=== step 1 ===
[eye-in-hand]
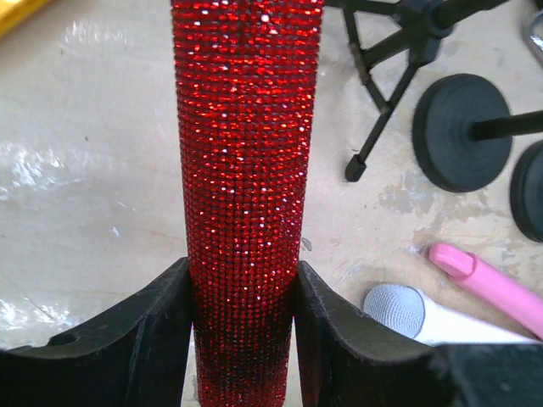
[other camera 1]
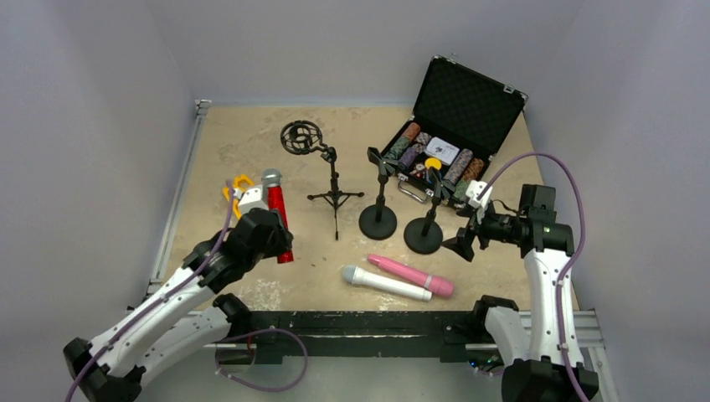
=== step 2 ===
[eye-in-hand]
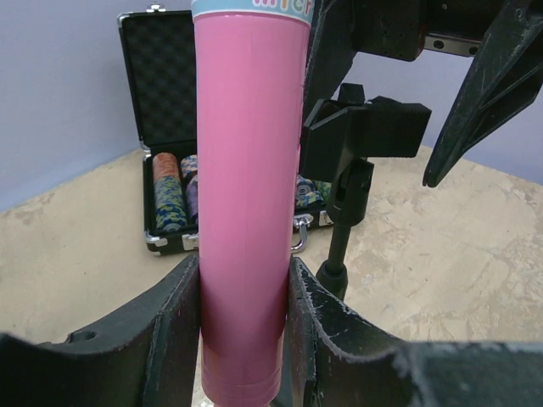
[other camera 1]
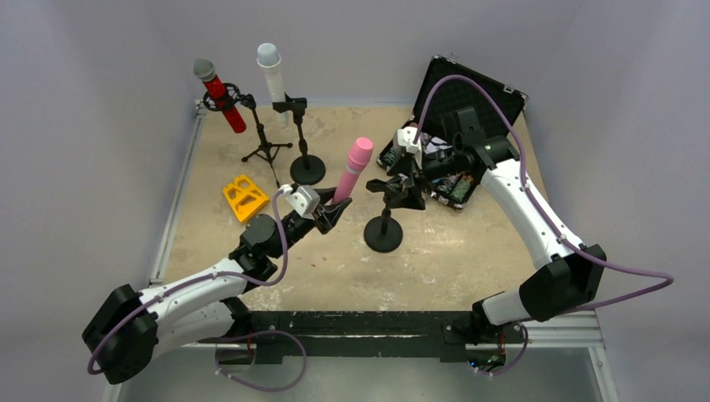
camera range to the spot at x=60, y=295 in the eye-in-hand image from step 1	24.3 cm
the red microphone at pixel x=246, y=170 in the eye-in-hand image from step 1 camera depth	9.3 cm
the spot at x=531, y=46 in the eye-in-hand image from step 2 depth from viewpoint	16.8 cm
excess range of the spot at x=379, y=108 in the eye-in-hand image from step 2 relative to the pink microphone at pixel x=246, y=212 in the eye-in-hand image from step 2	6.5 cm
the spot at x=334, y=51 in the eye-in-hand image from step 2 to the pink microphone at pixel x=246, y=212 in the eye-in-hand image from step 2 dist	14.9 cm
